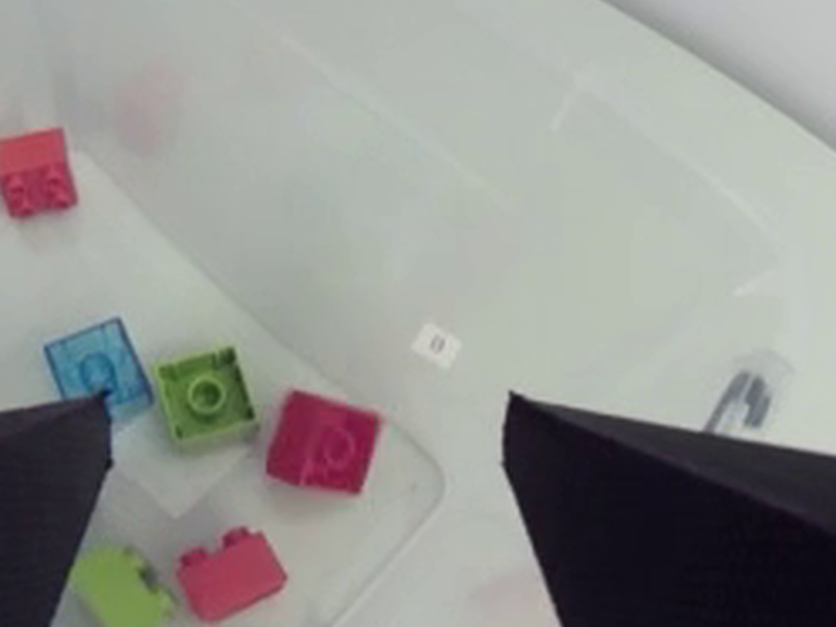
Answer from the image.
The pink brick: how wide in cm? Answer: 3.6 centimeters wide.
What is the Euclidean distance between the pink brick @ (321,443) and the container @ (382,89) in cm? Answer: Around 13.0 centimeters, point to point.
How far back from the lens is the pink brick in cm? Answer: 26.0 centimeters, roughly.
